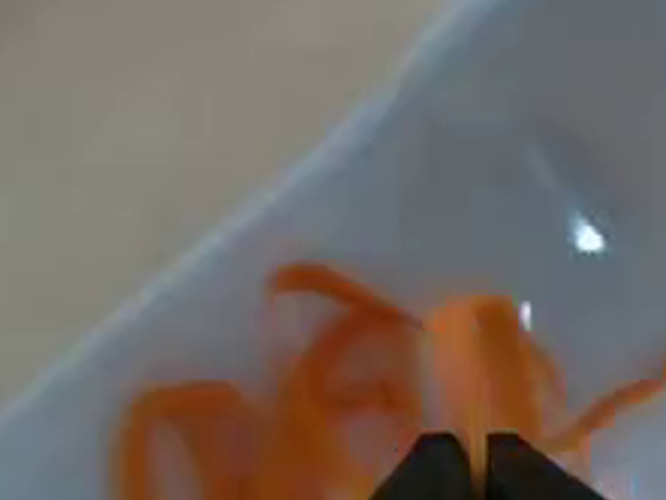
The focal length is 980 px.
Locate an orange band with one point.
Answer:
(471, 365)

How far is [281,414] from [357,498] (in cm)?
2.0

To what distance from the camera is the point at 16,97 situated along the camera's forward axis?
0.178 metres

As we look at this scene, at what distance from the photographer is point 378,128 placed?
0.175 metres

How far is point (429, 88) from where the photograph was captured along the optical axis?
0.175 metres

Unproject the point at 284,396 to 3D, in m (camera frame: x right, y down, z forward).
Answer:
(-0.008, 0.026, 0.174)

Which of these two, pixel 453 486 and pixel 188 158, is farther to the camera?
pixel 188 158

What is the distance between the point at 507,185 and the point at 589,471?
0.055 metres

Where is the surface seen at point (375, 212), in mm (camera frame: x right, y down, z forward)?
(8, -7, 175)

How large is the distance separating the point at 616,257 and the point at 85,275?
0.316 ft

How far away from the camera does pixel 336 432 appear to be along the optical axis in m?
0.171

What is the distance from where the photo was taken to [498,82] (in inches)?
6.84

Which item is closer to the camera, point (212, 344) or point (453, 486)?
point (453, 486)

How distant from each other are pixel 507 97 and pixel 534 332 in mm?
42

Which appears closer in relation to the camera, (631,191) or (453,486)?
(453,486)

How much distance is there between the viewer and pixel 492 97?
0.174m

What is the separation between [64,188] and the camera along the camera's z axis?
0.587ft

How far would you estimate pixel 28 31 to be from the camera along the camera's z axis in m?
0.177
